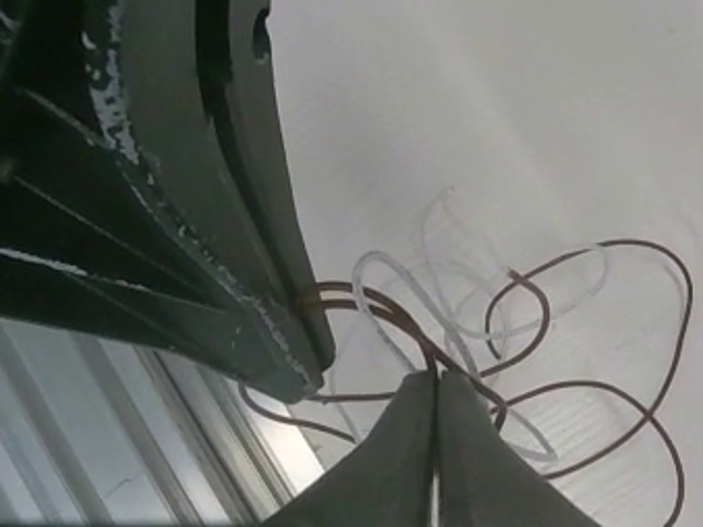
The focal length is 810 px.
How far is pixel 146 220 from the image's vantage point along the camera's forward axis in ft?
0.44

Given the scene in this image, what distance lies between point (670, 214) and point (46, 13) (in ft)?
0.87

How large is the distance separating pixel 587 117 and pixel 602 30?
38 millimetres

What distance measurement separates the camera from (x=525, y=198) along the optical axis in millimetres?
316

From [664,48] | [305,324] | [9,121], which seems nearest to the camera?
[9,121]

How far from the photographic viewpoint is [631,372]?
0.30 meters

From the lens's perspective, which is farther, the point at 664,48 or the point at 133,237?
the point at 664,48

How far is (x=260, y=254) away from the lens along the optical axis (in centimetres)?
14.2

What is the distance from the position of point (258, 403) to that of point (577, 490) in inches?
4.98

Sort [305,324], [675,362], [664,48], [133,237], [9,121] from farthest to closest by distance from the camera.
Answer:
1. [664,48]
2. [675,362]
3. [305,324]
4. [133,237]
5. [9,121]

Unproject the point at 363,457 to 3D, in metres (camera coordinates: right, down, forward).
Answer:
(0.002, 0.025, 0.103)

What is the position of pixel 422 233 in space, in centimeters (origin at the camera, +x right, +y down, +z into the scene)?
(2.8, -1.2, 31.9)

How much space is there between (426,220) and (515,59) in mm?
76

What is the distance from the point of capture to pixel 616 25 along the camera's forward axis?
32.5 cm

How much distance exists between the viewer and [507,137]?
1.056ft

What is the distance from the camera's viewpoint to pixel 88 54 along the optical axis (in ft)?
0.32

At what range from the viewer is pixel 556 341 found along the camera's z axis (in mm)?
304

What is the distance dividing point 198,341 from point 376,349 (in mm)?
158

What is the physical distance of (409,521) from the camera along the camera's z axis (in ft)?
0.28

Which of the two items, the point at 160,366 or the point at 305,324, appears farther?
the point at 160,366

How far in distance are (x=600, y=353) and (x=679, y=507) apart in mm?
64

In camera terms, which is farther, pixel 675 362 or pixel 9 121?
pixel 675 362

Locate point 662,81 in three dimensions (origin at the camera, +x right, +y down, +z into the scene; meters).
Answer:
(0.125, -0.073, 0.318)
